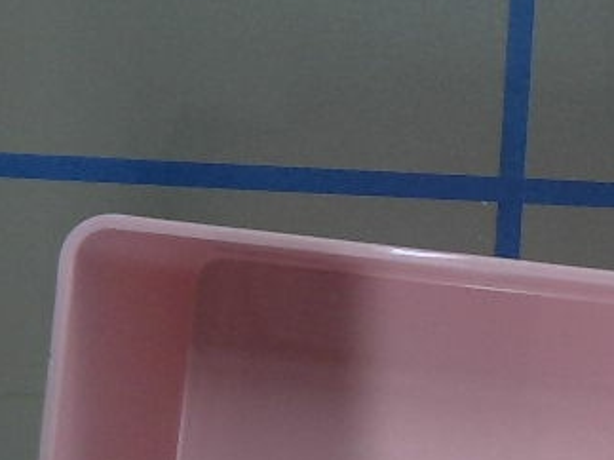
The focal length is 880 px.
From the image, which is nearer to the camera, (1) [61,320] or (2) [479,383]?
(1) [61,320]

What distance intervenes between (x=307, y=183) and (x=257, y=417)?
0.096 m

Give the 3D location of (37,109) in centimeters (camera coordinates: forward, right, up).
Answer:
(37.7, -10.8, 4.9)

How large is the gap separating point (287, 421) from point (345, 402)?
2.4cm

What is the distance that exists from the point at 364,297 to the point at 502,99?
0.315ft

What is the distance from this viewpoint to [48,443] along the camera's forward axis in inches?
10.48

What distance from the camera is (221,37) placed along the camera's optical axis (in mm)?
365

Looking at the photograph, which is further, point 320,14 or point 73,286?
point 320,14

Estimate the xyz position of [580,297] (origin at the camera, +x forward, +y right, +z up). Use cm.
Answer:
(33.2, 10.6, -2.6)

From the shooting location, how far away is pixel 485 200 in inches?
13.59

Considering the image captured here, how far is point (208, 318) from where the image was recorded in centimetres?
35.8

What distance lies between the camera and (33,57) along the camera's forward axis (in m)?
0.378

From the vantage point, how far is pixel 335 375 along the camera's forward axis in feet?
1.147

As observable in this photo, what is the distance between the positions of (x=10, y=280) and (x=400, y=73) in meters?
0.180

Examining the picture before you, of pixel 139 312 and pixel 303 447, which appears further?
pixel 303 447

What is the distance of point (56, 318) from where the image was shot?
26.7 cm

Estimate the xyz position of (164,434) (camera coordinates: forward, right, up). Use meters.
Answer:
(0.344, -0.054, -0.079)

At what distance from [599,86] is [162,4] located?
0.585ft

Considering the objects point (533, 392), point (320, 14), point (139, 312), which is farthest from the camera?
point (320, 14)

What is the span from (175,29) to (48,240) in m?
0.100

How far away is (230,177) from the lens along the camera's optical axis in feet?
1.191

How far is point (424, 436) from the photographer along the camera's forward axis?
0.343 meters

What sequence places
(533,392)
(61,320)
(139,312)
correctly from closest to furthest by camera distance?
(61,320), (139,312), (533,392)
